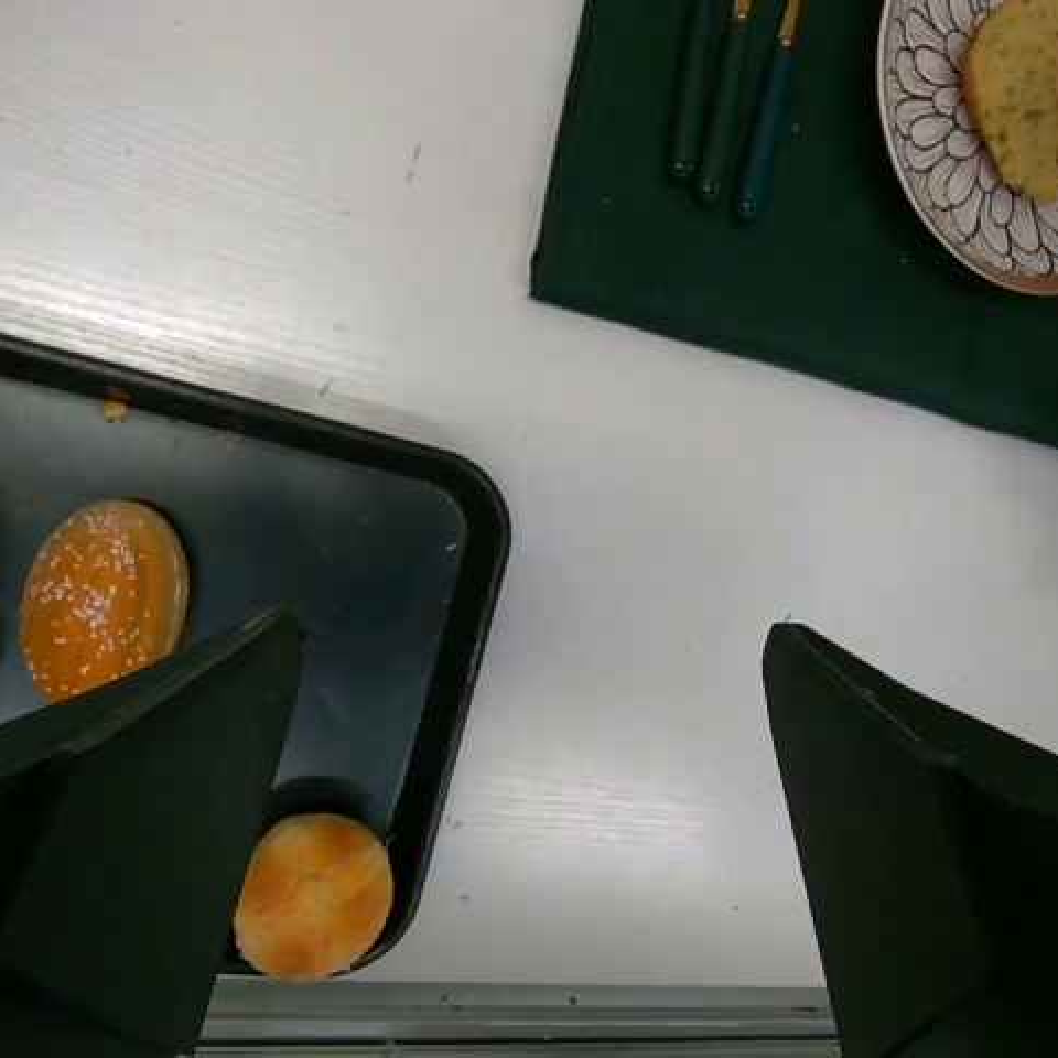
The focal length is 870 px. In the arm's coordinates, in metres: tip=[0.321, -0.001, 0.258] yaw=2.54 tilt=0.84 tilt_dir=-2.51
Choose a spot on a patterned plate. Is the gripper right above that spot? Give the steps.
Patterned plate: pixel (1039, 247)
Going straight down, the gripper lands at: (360, 517)
Offset right in the image ≈ 0.349 m
Offset up in the image ≈ 0.138 m
Image right, in the arm's axes = (cos(yaw), sin(yaw)) = (cos(2.54), sin(2.54)) = (-0.824, 0.566)
Image up, in the arm's axes = (-sin(yaw), cos(yaw)) = (-0.566, -0.824)
Move = offset right · image right + offset up · image up = 0.349 · (-0.824, 0.566) + 0.138 · (-0.566, -0.824) = (-0.366, 0.084) m
New position = tip + move = (0.321, -0.001) + (-0.366, 0.084) = (-0.045, 0.083) m
Distance to move = √((-0.366)² + 0.084²) = 0.376 m
Lined up (within 0.02 m)? 0.376 ≥ 0.02, so no
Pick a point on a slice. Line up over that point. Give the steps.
Slice: pixel (1026, 54)
Going straight down, the gripper lands at: (360, 517)
Offset right in the image ≈ 0.314 m
Offset up in the image ≈ 0.224 m
Image right, in the arm's axes = (cos(yaw), sin(yaw)) = (cos(2.54), sin(2.54)) = (-0.824, 0.566)
Image up, in the arm's axes = (-sin(yaw), cos(yaw)) = (-0.566, -0.824)
Move = offset right · image right + offset up · image up = 0.314 · (-0.824, 0.566) + 0.224 · (-0.566, -0.824) = (-0.386, -0.007) m
New position = tip + move = (0.321, -0.001) + (-0.386, -0.007) = (-0.065, -0.008) m
Distance to move = √((-0.386)² + (-0.007)²) = 0.386 m
Already lined up (within 0.02 m)? 0.386 ≥ 0.02, so no
